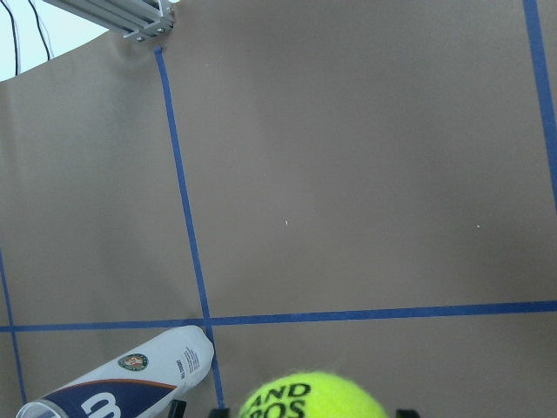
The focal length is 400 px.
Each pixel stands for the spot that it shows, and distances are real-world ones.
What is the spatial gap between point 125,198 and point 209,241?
0.15 metres

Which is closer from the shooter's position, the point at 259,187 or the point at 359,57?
the point at 359,57

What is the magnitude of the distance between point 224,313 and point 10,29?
2.355ft

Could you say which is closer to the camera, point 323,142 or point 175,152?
point 323,142

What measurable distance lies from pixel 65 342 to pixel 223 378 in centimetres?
28.7

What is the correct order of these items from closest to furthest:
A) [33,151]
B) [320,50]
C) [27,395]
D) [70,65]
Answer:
[320,50] < [70,65] < [33,151] < [27,395]

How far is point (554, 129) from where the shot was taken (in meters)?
0.35

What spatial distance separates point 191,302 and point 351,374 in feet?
0.72

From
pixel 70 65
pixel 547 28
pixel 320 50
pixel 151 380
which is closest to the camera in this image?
pixel 547 28

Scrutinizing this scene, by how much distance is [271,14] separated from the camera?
449mm

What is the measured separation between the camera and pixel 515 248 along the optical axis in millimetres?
368

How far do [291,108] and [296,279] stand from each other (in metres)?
0.19

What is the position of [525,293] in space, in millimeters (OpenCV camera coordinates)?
(226, 78, 367)

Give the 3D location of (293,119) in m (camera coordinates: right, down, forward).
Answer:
(0.017, -0.098, 0.447)

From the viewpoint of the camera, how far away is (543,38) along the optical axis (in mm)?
349

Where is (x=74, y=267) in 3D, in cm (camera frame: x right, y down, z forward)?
(-30.9, 9.1, 60.6)

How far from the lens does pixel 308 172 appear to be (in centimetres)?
44.5

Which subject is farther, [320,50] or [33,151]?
[33,151]

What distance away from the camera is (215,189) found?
0.49 meters

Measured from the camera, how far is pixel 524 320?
369 mm

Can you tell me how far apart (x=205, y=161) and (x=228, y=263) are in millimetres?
129

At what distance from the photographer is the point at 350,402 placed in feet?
0.43

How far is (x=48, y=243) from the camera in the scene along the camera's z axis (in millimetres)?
627
